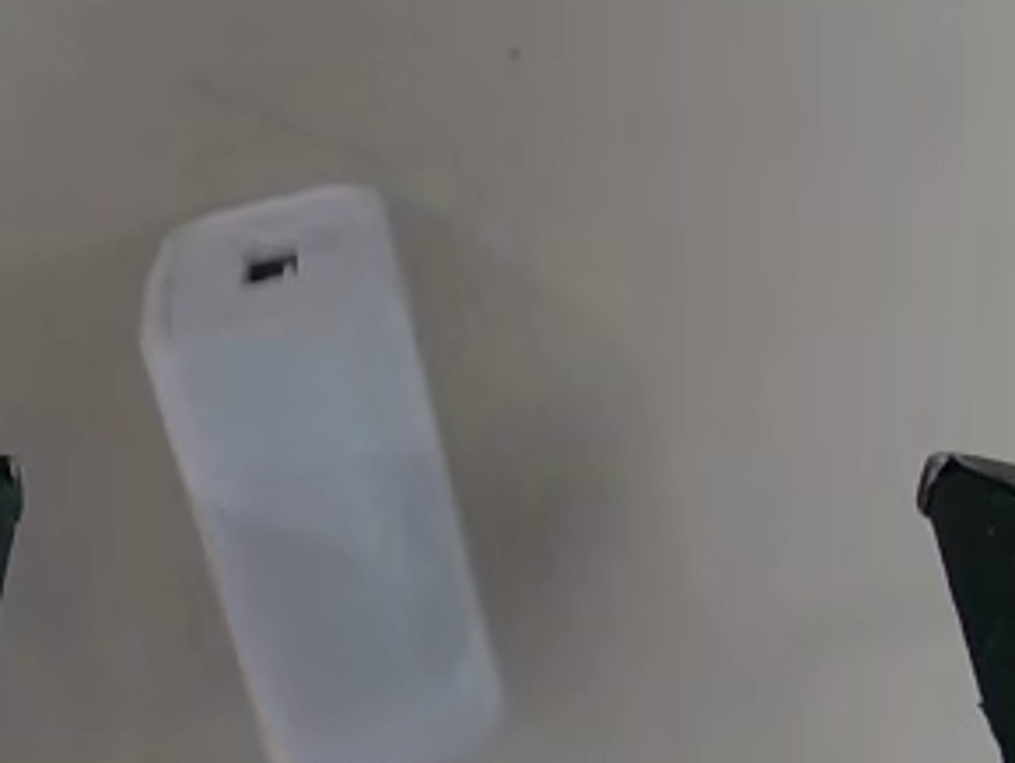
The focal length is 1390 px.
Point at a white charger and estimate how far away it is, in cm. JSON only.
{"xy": [316, 488], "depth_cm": 11.7}
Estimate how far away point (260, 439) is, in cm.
11.5
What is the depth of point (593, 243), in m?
0.14
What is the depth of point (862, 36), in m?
0.13
